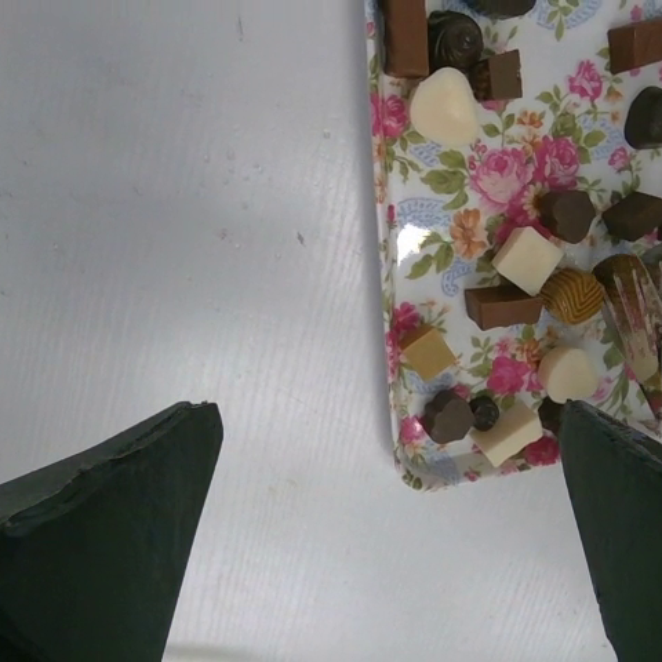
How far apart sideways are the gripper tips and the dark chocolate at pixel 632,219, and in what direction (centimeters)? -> right by 12.7 centimeters
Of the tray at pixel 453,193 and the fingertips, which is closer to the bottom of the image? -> the fingertips
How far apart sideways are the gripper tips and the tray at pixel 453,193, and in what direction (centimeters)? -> right by 3.1 centimeters
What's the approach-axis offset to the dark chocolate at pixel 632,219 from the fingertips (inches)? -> approximately 6.6 inches
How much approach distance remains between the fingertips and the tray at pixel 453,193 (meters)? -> approximately 0.162 meters
